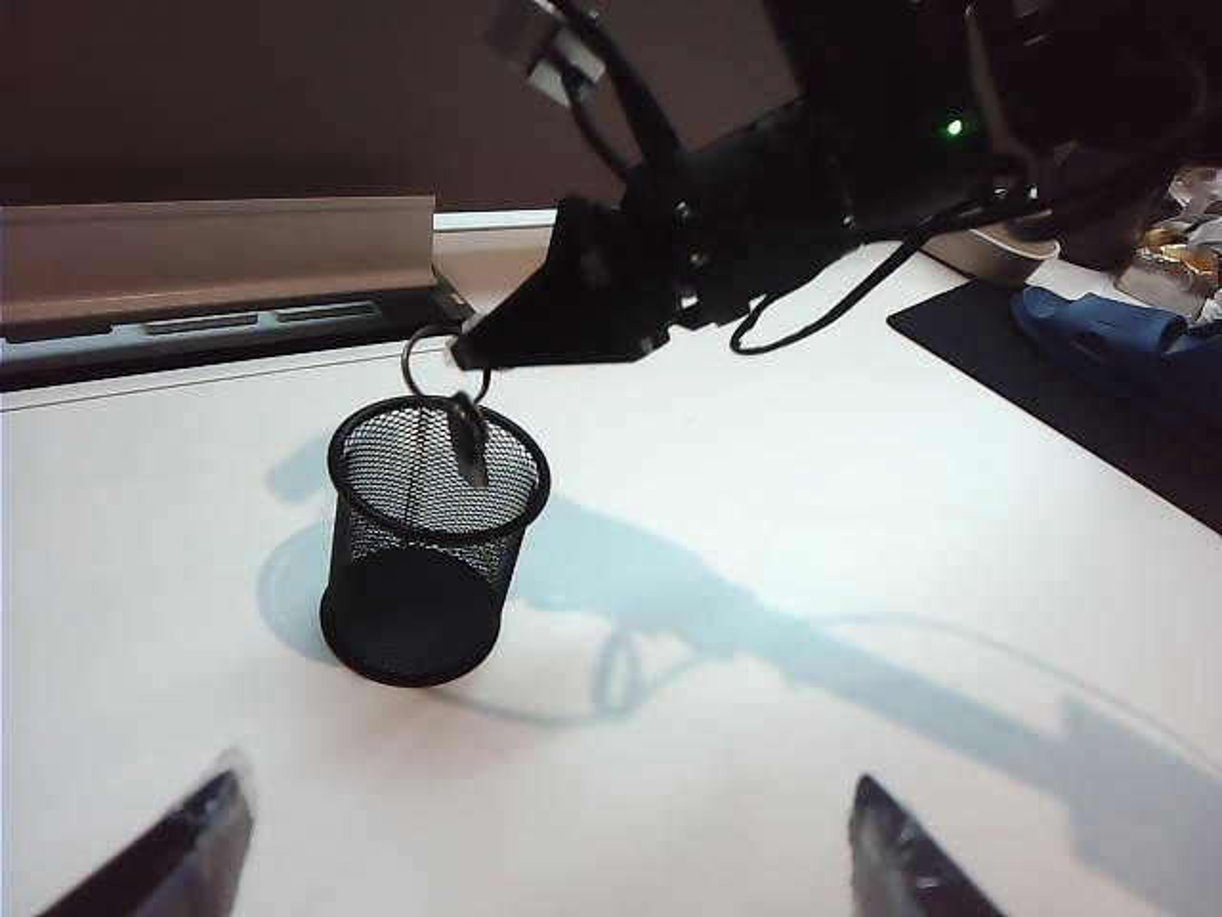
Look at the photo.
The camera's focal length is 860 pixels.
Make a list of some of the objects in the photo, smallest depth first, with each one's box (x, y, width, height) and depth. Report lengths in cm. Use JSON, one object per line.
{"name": "black mesh pen holder", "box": [321, 397, 229, 289], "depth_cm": 34.8}
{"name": "black mat", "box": [888, 281, 334, 252], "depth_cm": 87.8}

